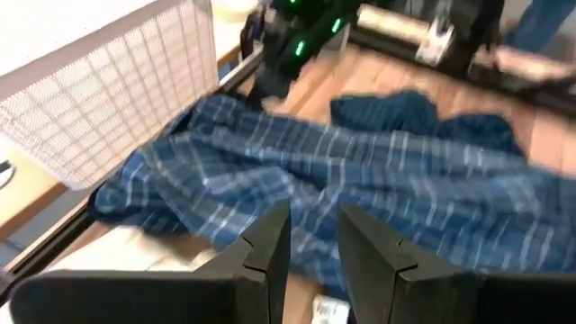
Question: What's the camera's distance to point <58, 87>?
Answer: 13.1 inches

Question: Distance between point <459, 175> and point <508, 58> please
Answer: 17.9 inches

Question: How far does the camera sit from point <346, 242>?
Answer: 3.7 inches

